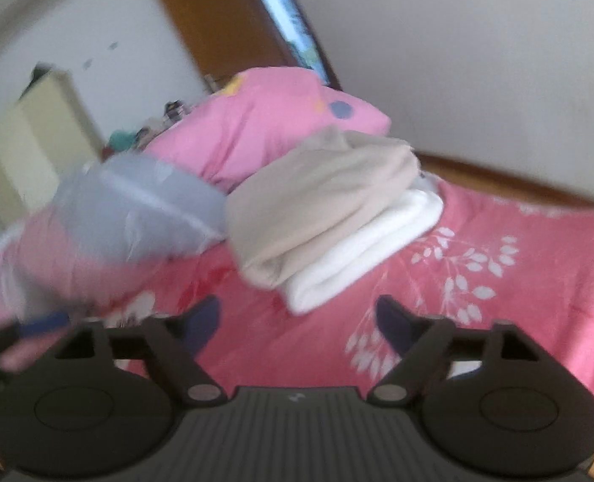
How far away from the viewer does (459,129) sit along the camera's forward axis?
3.847 feet

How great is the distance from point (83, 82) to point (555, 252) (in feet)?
9.545

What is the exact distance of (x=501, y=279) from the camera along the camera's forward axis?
248 millimetres

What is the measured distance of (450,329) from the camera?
0.084m

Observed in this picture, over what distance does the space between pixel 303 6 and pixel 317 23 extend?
155 mm

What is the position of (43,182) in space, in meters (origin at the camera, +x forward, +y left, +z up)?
(1.689, 1.817, 0.390)

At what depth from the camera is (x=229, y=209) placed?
1.464ft

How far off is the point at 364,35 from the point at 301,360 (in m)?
1.531

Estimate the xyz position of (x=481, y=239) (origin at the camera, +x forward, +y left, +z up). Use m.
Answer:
(0.301, -0.200, 0.000)

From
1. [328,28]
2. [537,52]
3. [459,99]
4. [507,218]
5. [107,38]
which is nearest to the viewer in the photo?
[507,218]

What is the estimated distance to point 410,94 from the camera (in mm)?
1311

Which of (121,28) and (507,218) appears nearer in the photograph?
(507,218)

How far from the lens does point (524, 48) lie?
0.646 m

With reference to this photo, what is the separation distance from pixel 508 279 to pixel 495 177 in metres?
1.138

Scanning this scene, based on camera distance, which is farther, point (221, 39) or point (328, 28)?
point (221, 39)

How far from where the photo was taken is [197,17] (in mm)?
1808

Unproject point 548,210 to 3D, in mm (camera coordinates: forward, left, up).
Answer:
(270, -281, 30)

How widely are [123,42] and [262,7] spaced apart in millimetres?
1198

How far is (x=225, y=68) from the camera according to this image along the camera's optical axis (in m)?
2.025

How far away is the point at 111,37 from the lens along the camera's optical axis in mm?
1840

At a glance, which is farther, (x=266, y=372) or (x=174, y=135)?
(x=174, y=135)

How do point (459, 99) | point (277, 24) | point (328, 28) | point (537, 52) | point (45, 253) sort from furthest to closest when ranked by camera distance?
point (277, 24) > point (328, 28) > point (459, 99) > point (537, 52) > point (45, 253)
